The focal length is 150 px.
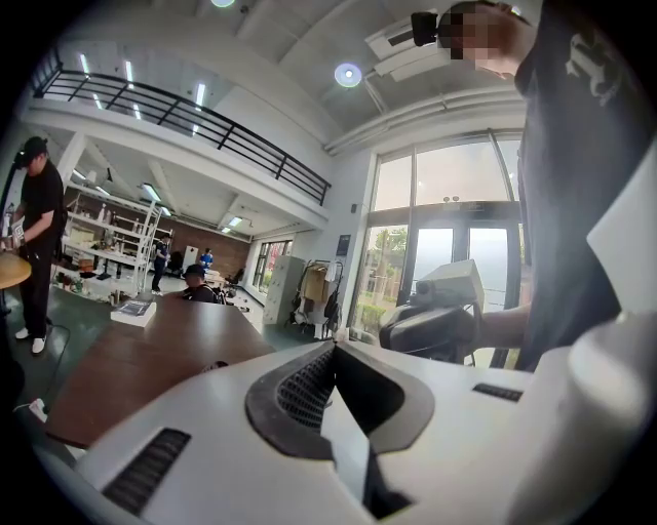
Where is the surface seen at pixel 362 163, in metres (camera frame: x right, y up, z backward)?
(0.735, 2.427, -3.302)

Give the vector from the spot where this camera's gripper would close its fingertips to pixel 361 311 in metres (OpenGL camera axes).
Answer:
(0.576, -0.869, -2.845)

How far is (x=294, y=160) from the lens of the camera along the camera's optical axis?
3.12 m

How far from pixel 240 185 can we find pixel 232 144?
38.06 inches

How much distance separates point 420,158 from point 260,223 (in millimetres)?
4917

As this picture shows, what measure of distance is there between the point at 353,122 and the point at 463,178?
3163 mm

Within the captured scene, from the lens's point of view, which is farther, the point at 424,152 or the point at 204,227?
the point at 204,227

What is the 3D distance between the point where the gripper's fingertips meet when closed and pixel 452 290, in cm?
16.9

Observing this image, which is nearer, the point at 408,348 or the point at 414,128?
the point at 408,348

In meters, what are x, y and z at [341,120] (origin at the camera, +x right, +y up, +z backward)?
(0.250, 3.956, -3.341)

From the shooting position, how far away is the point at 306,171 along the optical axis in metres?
3.46

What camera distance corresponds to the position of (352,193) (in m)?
3.32

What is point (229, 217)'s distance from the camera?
4.21 m

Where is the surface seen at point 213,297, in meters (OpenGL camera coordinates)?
(-1.253, -0.352, -1.382)

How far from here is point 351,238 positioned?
10.053ft

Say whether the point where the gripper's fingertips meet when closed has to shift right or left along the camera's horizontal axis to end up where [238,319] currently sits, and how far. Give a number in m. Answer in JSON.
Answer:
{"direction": "left", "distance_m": 0.665}

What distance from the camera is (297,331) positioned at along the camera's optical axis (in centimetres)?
323.0

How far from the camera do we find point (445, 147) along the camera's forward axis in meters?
2.30

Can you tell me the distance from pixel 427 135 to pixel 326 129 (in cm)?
263.3

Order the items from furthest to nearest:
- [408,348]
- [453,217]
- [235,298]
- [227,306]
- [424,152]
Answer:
[235,298] > [424,152] > [453,217] > [227,306] > [408,348]

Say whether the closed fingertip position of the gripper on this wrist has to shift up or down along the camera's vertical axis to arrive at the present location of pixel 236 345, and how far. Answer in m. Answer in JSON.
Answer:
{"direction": "down", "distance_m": 0.338}

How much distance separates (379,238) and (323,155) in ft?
9.59

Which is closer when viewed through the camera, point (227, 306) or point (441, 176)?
point (227, 306)

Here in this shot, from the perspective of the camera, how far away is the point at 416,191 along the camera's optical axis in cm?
261.3

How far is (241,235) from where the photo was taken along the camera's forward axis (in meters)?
6.18

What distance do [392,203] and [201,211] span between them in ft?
19.45

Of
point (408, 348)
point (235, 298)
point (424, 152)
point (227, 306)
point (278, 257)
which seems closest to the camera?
point (408, 348)
